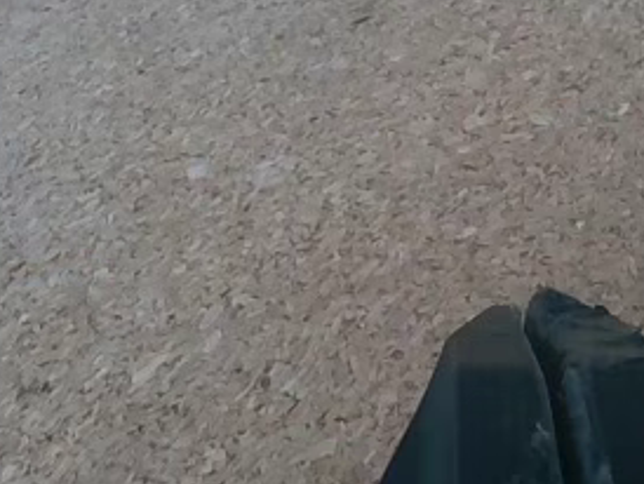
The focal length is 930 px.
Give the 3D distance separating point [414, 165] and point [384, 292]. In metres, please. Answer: Straight line: 0.02 metres.
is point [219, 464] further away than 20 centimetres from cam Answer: no
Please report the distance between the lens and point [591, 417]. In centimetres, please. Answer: That's 7 centimetres.
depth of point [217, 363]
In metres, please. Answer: The depth is 0.12 metres.
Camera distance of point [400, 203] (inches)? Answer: 5 inches or so.
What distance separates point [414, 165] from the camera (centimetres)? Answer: Approximately 13 centimetres.
